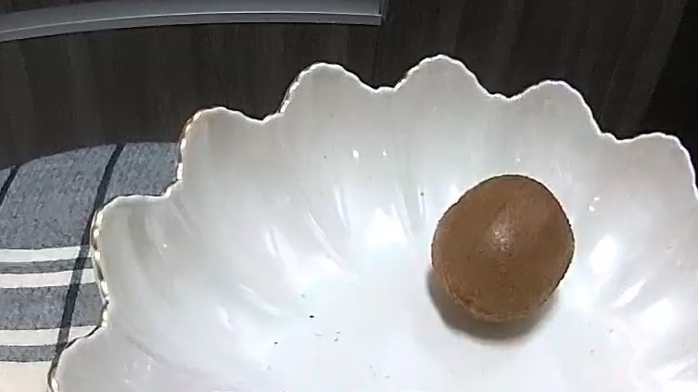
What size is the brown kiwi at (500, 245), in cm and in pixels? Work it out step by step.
Actual size: about 5.4 cm
Endpoints: (456, 201), (550, 295)
Size in pixels = sqrt((550 - 456)^2 + (295 - 201)^2) = 133 px
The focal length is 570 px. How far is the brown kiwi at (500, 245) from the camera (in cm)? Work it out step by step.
Distance from the camera = focal length * actual size / size in pixels = 570 * 5.4 / 133 = 23.1 cm
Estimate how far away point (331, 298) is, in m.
0.24
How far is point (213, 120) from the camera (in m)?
0.22
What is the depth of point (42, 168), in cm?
30.7
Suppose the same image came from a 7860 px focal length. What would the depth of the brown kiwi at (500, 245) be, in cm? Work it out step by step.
Distance from the camera = focal length * actual size / size in pixels = 7860 * 5.4 / 133 = 319.1 cm
